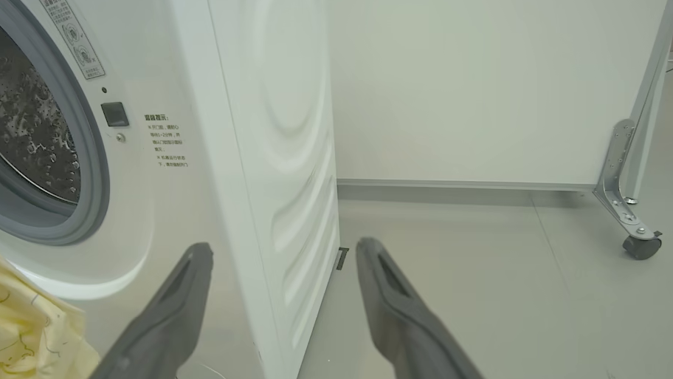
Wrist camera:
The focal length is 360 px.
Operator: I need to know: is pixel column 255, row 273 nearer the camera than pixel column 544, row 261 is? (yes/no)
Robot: Yes.
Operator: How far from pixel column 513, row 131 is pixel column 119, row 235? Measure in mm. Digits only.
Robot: 871
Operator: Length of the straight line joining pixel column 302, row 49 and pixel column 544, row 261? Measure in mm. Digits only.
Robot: 686
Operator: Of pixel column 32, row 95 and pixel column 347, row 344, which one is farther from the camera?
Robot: pixel column 347, row 344
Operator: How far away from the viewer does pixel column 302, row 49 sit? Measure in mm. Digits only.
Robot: 493
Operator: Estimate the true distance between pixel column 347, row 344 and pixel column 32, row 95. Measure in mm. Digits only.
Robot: 641
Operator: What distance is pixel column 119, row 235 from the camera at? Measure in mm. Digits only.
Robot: 394
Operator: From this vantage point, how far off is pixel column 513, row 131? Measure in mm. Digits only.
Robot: 925
